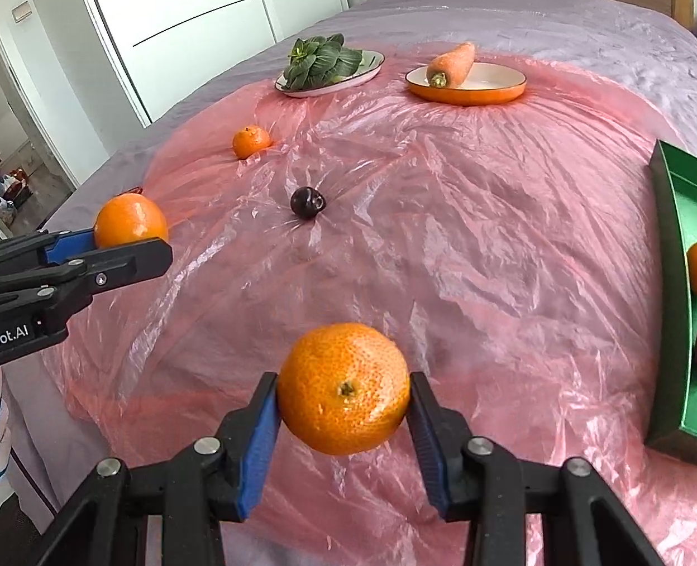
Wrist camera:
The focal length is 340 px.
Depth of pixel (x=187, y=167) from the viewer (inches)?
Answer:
15
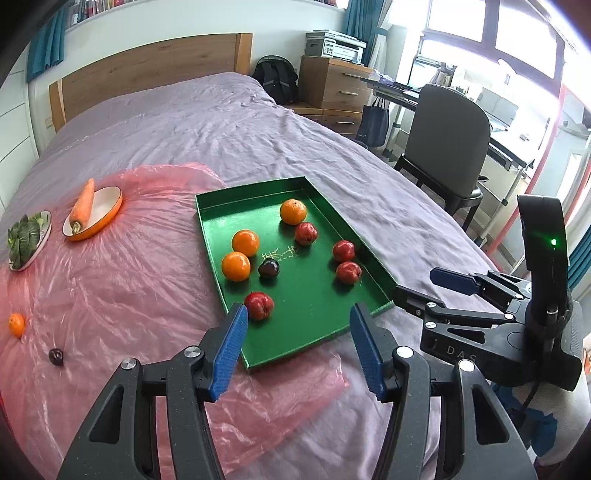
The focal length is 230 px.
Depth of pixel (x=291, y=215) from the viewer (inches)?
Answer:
14
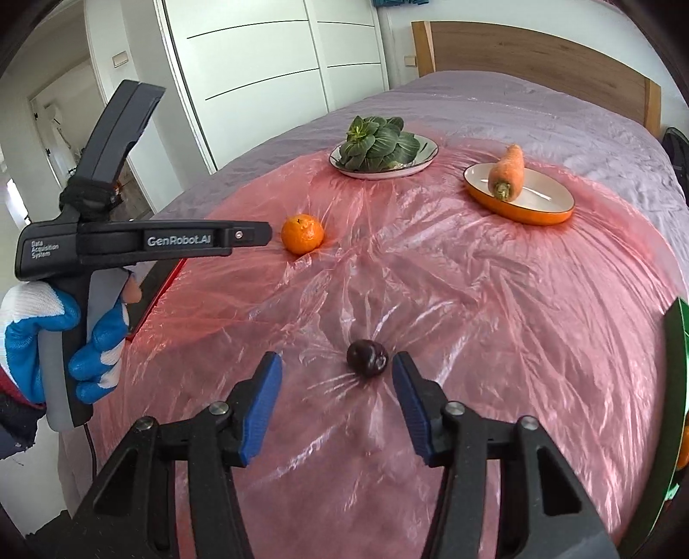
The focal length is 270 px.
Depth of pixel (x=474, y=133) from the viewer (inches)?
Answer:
17
